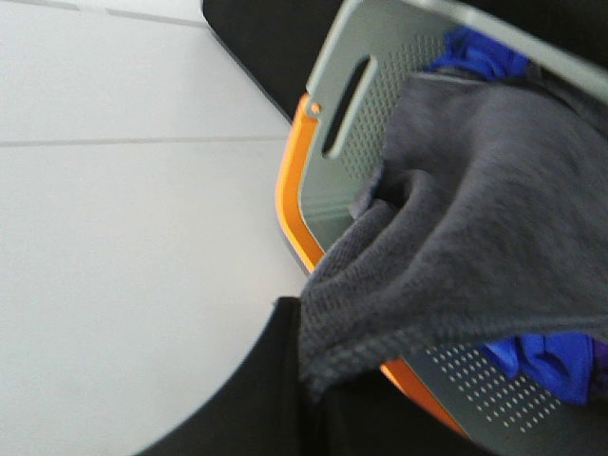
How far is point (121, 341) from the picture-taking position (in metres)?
0.358

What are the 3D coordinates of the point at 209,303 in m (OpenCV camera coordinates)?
(-0.082, 0.085, 0.414)

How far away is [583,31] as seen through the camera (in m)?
0.427

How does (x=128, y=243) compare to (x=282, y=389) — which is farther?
(x=128, y=243)

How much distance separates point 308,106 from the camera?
1.447 feet

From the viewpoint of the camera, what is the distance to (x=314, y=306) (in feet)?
0.358

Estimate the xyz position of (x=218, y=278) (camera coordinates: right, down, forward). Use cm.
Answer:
(-7.8, 6.7, 44.0)

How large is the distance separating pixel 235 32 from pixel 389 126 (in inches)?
18.03

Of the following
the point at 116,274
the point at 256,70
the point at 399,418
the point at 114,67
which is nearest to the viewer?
the point at 399,418

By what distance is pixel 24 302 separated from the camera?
0.353 metres

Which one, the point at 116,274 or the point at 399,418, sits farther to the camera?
the point at 116,274

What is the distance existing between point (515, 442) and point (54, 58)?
682mm

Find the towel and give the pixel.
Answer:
(475, 238)

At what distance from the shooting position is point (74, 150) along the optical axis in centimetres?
50.3

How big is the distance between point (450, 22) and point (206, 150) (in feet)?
1.036

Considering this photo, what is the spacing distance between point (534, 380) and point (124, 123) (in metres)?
0.523

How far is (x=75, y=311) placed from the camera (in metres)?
0.363

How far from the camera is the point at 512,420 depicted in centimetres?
40.5
